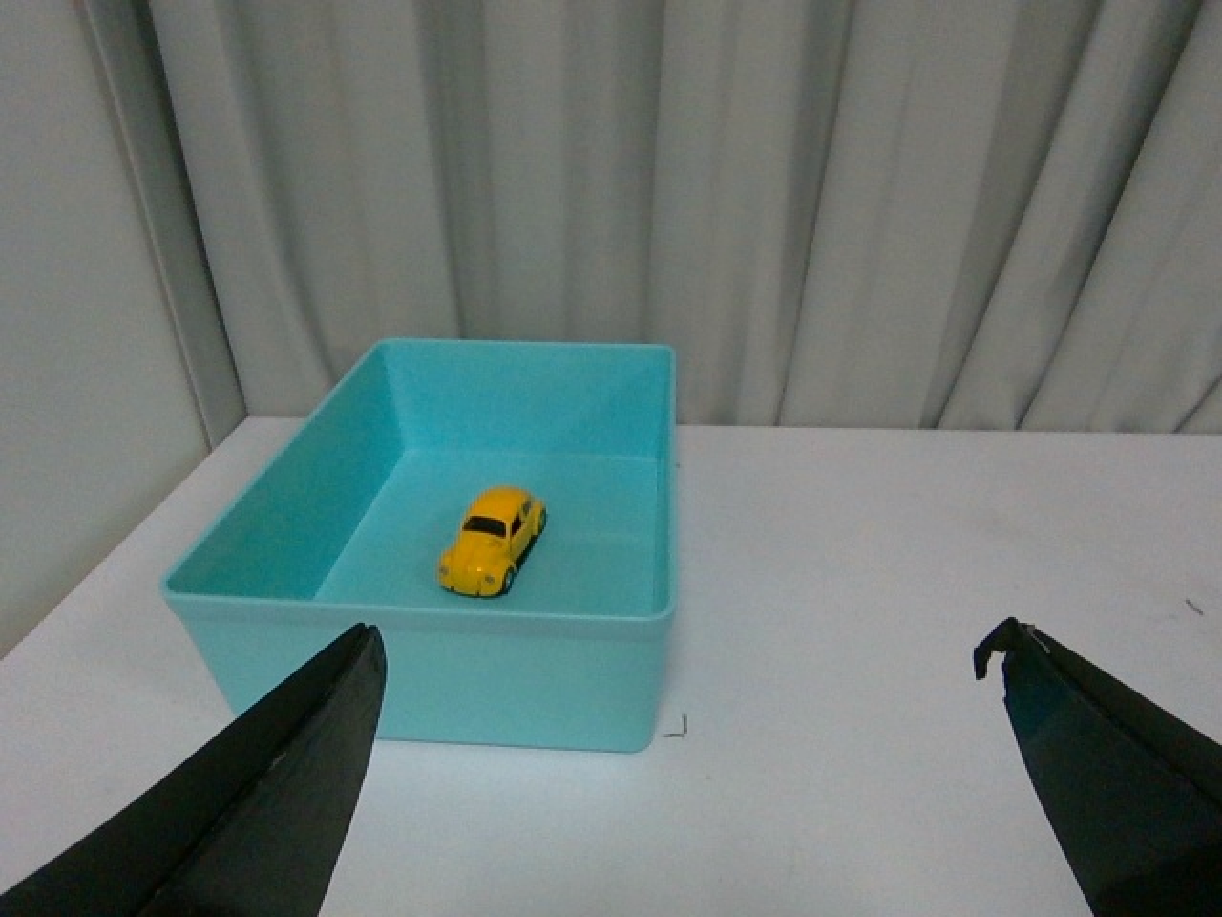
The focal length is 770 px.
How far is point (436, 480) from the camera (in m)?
0.616
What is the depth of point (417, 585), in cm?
50.3
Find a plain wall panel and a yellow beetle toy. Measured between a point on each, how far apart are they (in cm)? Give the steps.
Plain wall panel: at (77, 325), depth ≈ 50.4 cm
Yellow beetle toy: at (493, 541), depth ≈ 47.7 cm
Offset in the image plane ≈ 31.6 cm
Depth offset = 50.4 − 47.7 = 2.7 cm
Total distance = √(offset in the image plane² + depth offset²) = √(31.6² + 2.7²) = 31.7 cm
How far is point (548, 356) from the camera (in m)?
0.591
